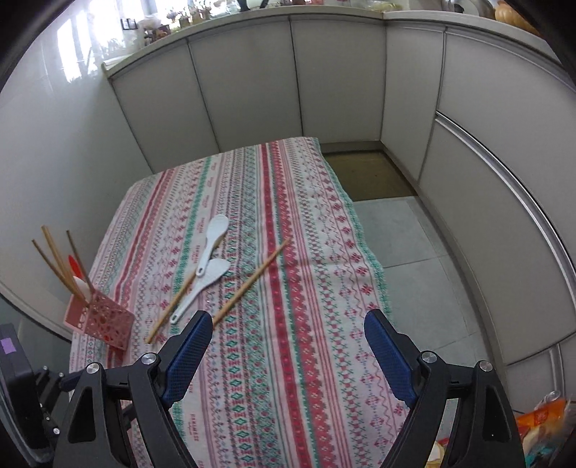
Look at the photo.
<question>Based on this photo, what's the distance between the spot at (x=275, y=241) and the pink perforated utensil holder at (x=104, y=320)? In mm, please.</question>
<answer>306 millimetres.</answer>
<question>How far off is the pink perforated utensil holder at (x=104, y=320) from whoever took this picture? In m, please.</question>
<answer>0.231 metres.</answer>
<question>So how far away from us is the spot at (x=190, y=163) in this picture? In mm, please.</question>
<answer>564 millimetres.</answer>
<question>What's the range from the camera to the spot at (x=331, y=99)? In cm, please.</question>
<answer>79.6 centimetres.</answer>
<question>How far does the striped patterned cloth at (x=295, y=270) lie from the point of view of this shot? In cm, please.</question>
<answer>32.2 centimetres.</answer>
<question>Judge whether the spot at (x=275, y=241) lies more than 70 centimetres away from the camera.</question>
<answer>No.</answer>
